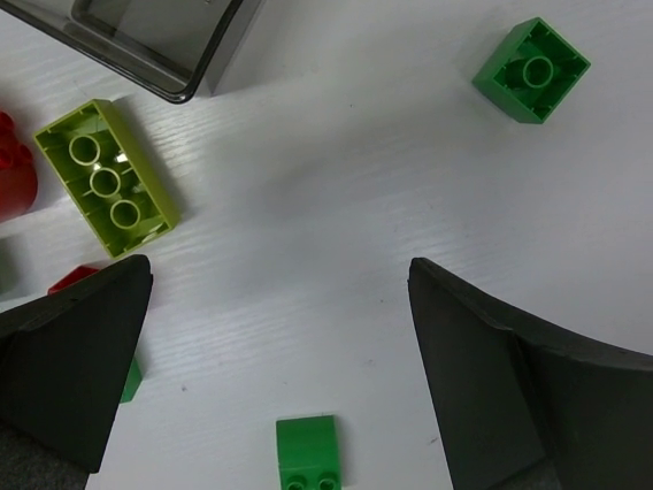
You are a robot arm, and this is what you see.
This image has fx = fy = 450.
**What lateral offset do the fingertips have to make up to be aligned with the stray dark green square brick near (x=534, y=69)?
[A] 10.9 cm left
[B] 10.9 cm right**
B

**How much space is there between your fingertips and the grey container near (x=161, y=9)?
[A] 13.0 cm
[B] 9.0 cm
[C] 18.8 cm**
A

